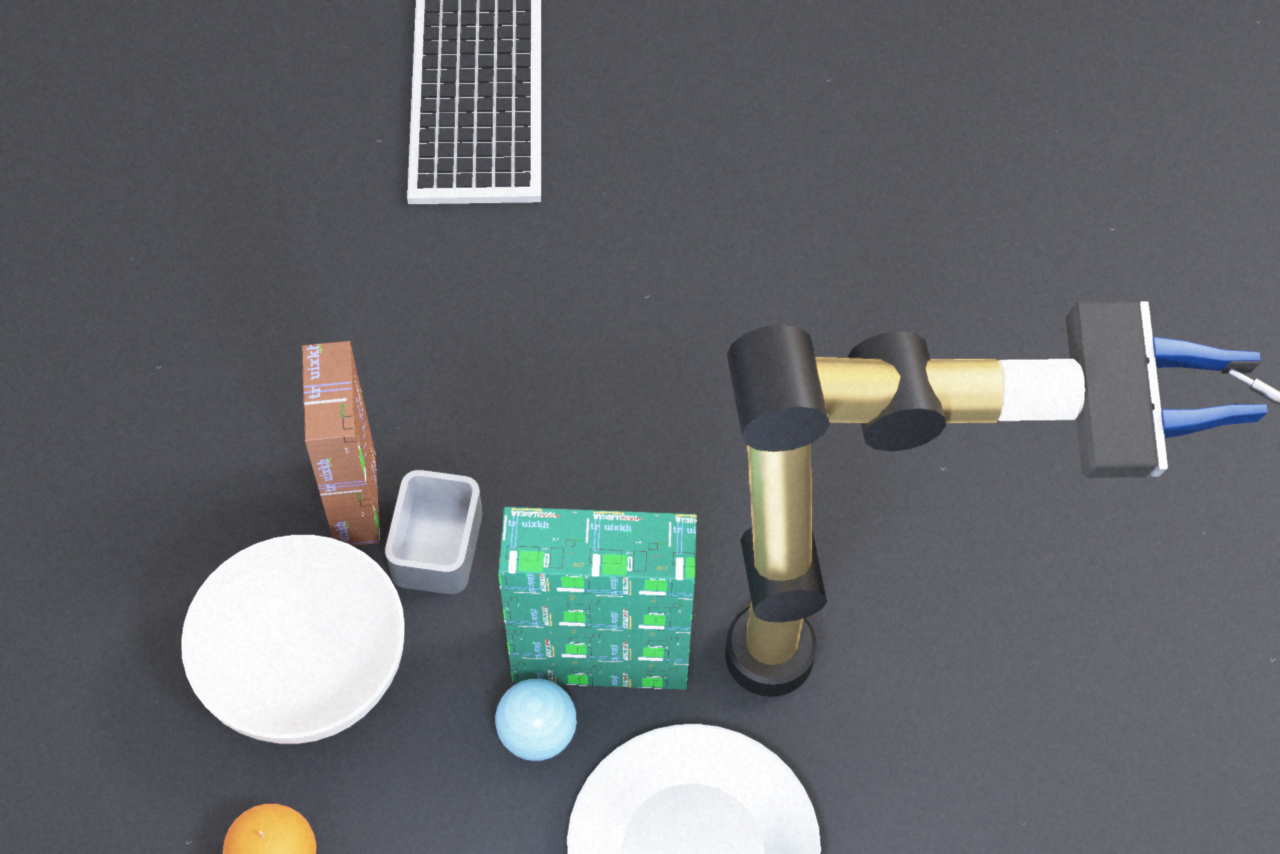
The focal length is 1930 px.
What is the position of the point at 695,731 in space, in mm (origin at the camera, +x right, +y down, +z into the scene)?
(46, 252, 1595)

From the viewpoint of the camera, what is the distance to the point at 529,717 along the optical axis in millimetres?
1555

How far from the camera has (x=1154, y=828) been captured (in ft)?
5.183

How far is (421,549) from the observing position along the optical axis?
1.700 m

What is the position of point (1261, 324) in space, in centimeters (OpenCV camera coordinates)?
(59.0, -9.7, 183.0)

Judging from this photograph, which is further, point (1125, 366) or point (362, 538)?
point (362, 538)

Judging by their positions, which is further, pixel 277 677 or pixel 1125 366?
pixel 277 677

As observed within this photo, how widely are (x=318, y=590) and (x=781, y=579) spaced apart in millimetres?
431

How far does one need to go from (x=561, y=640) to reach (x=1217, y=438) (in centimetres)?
64.9

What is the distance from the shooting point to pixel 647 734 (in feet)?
5.221

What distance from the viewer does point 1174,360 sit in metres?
1.353

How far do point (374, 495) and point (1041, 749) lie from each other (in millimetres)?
612

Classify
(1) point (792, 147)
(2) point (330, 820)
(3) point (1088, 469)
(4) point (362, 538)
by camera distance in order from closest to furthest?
(3) point (1088, 469) → (2) point (330, 820) → (4) point (362, 538) → (1) point (792, 147)

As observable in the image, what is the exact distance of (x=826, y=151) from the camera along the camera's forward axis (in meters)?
1.931

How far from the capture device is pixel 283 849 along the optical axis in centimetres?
150.1

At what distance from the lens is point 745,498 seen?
1732mm

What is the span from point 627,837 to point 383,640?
0.265 meters
